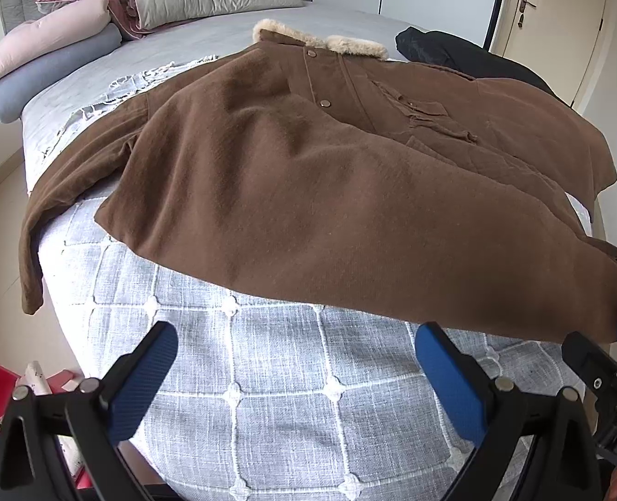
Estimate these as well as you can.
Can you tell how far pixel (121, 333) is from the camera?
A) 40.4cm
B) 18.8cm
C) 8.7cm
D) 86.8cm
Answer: B
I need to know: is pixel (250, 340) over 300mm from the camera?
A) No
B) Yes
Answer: A
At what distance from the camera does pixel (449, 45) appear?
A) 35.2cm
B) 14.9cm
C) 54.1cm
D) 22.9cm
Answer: C
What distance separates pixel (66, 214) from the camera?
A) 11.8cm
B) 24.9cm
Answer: B
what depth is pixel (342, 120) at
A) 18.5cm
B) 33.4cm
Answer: B
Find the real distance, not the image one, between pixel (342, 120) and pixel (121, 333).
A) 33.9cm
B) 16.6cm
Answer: A
